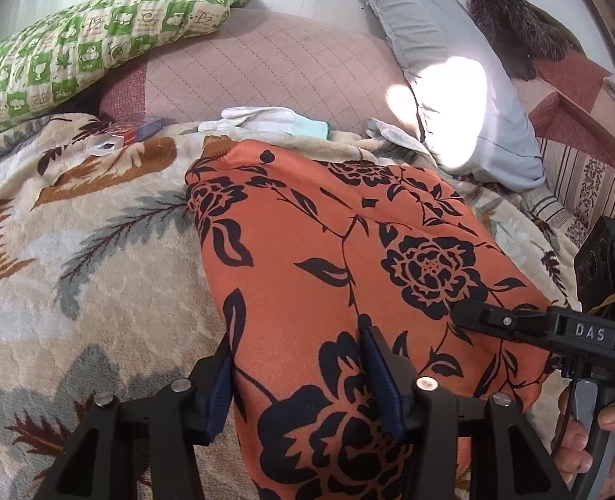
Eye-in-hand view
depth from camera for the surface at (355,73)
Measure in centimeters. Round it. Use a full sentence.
The surface at (355,73) appears at a camera distance of 36 cm.
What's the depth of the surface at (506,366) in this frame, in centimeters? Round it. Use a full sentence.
Relative to the camera, the surface at (506,366) sits at a depth of 14 cm.
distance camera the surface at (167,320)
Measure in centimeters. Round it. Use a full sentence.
From the viewpoint of this photo, the surface at (167,320) is 15 cm away.
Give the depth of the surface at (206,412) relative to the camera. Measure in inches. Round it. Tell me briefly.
The depth of the surface at (206,412) is 3 in.
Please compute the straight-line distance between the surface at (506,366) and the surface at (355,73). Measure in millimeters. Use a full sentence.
In the real scene, the surface at (506,366) and the surface at (355,73) are separated by 427 mm, point to point.
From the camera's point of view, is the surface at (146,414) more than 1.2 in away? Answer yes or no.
yes
